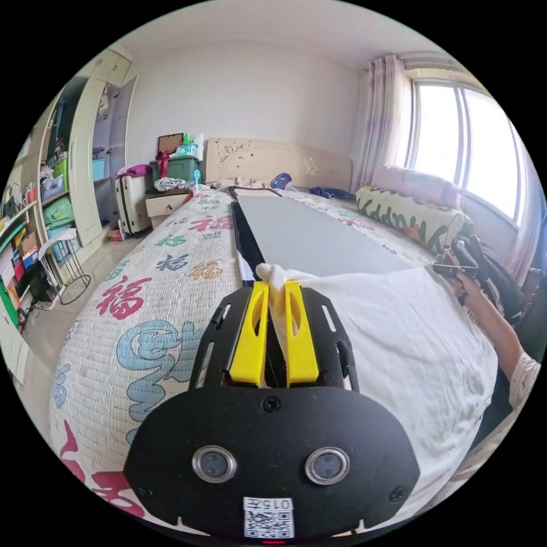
What's the distance to point (225,160) from the camera position? Round it.
7 feet
Straight-line distance, point (225,160) to point (285,196)? Round it.
4 feet
Estimate how far from the lens point (225,162) is. Round it.
7 feet
Is point (200,215) nearer to the camera than point (294,164), or the other way round?
point (200,215)
Which is nearest the camera out of point (193,246) and point (285,196)?
point (193,246)
